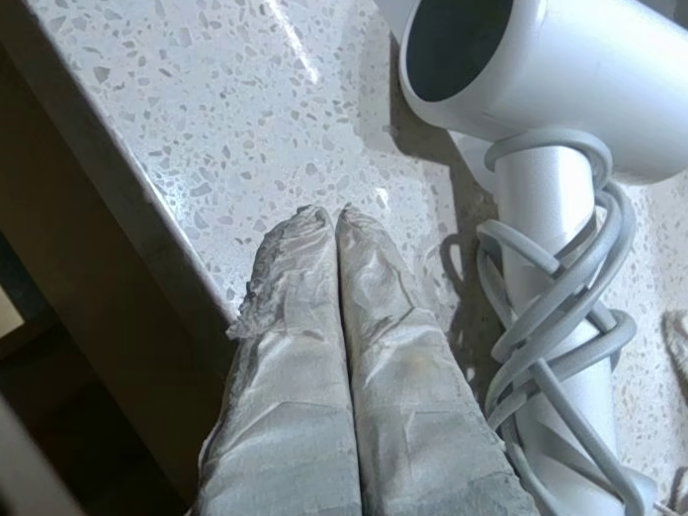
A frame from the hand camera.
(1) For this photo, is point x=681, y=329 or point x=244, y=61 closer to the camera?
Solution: Point x=244, y=61
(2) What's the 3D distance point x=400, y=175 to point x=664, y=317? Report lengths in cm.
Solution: 17.6 centimeters
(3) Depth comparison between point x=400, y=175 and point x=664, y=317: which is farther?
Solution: Point x=664, y=317
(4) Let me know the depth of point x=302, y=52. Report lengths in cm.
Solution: 24.8 centimeters
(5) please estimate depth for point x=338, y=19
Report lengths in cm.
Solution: 26.0 centimeters
